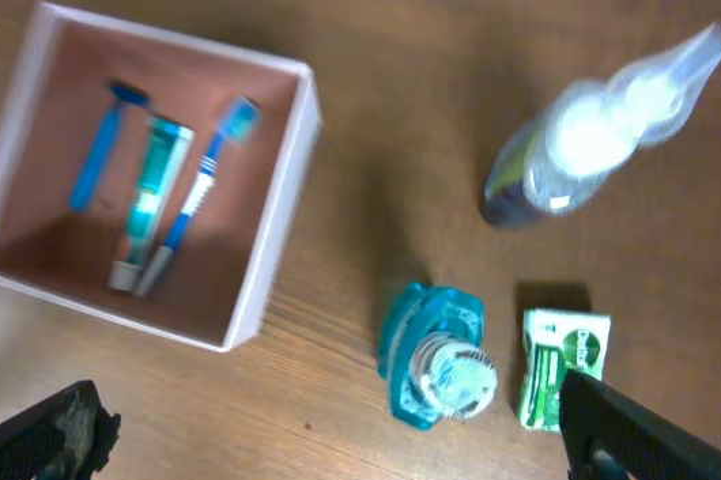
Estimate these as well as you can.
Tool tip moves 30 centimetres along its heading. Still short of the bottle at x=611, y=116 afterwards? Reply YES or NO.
NO.
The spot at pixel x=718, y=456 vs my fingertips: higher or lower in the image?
Lower.
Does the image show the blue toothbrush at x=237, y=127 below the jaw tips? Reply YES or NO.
NO.
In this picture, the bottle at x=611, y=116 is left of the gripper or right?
Right.
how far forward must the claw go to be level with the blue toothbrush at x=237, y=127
30.9 centimetres.
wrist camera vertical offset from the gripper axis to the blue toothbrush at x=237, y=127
Up by 0.5 centimetres.
